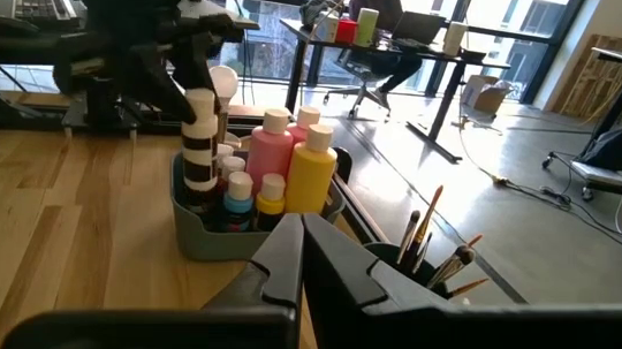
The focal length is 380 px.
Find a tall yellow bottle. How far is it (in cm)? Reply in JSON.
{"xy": [311, 168], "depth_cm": 40.9}
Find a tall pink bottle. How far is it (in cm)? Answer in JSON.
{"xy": [272, 153], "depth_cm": 43.0}
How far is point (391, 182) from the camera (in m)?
2.51
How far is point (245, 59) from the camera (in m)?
3.28
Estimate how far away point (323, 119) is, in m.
3.36
